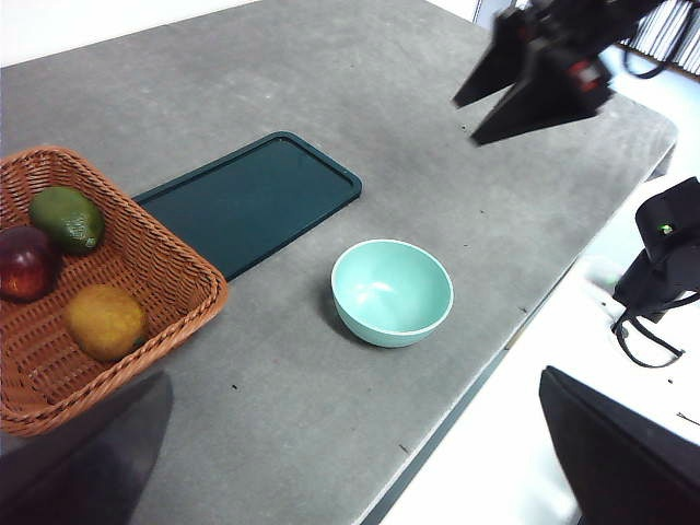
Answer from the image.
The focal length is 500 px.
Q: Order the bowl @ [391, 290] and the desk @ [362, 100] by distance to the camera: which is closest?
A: The bowl.
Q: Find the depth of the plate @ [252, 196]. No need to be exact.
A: 61 cm.
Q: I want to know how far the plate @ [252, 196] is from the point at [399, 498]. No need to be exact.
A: 38 cm.
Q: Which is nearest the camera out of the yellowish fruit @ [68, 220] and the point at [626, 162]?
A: The yellowish fruit @ [68, 220].
